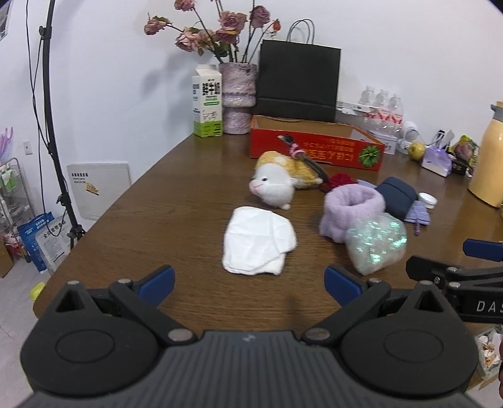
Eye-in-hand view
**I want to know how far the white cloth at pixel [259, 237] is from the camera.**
approximately 25.7 centimetres

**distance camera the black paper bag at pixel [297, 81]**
approximately 64.1 centimetres

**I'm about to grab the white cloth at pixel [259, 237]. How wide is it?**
approximately 7.8 centimetres

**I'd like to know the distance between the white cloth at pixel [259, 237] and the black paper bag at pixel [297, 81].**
approximately 59.0 centimetres

